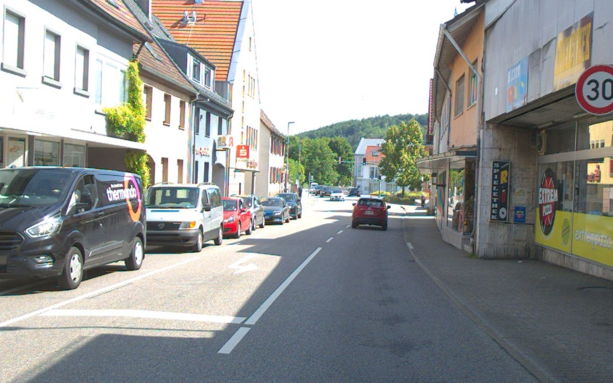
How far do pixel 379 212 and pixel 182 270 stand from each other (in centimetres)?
2345

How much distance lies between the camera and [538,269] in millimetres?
16502

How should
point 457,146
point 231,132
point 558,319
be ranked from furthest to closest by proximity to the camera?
point 231,132 → point 457,146 → point 558,319

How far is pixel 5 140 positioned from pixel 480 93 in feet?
48.0

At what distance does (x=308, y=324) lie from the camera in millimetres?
9204

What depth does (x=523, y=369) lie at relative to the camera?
23.1ft

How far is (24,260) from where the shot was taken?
11.7 metres

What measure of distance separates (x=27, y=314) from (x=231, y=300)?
9.29ft

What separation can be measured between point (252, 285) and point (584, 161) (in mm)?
8569

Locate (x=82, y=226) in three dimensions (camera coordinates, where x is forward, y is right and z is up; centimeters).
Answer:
(1226, -371, -55)

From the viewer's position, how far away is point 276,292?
1223 cm

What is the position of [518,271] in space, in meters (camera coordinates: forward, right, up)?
(16.21, 4.72, -1.68)

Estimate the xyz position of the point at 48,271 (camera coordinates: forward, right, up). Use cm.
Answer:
(1176, -409, -121)

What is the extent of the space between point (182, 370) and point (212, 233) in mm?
14092

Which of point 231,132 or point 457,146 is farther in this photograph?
point 231,132

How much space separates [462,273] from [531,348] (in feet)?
28.2

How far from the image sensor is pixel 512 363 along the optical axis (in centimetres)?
744

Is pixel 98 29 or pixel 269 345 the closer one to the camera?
pixel 269 345

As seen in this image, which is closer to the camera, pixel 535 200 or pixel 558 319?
pixel 558 319

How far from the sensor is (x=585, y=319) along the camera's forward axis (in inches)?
370

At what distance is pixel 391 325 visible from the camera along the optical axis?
31.1 ft

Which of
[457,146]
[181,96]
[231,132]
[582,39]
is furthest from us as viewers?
[231,132]

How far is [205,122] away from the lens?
3763 cm
